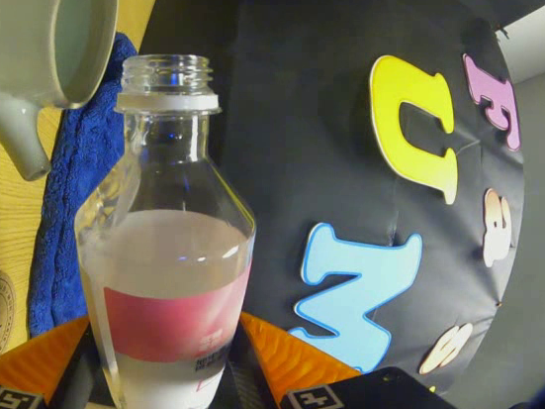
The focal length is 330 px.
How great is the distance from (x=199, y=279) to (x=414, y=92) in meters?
0.747

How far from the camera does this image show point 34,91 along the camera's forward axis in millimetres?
56

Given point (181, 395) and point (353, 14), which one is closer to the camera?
point (181, 395)

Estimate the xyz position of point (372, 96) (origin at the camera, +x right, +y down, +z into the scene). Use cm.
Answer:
(22.6, -24.1, 61.1)

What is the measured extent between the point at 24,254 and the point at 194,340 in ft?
0.577

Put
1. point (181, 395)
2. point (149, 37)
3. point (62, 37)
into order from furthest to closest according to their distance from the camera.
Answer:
1. point (149, 37)
2. point (181, 395)
3. point (62, 37)

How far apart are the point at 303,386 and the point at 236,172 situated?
44.7 cm

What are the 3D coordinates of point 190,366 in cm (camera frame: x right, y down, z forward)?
(-2.3, 6.4, 9.4)

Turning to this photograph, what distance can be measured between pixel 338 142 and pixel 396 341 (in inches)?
20.14

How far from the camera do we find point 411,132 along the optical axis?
65.6cm

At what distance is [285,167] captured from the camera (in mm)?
538

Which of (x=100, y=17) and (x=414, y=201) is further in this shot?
(x=414, y=201)

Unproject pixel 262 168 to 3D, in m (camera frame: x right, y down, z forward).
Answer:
(-0.015, -0.066, 0.524)

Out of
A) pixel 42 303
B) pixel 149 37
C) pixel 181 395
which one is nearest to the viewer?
pixel 181 395

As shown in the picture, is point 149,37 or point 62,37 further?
point 149,37

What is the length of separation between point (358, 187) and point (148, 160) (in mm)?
547

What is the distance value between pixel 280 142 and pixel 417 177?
33.6cm

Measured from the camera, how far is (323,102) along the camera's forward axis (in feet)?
1.895

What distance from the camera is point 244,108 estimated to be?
1.717 feet

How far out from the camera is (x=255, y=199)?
1.692ft

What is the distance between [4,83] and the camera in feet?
0.164

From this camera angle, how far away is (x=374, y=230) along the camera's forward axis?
1.965 ft

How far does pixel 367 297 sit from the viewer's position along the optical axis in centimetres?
58.9
